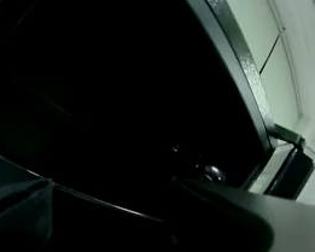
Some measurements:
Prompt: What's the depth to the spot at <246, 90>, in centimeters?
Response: 16.2 cm

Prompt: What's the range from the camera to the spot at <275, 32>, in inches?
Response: 64.6 in

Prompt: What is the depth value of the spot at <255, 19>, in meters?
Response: 1.388 m

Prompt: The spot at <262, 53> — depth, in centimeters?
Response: 159.7 cm

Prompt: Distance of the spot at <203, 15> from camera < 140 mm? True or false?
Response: true

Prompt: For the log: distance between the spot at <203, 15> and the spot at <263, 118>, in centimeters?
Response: 15.2 cm

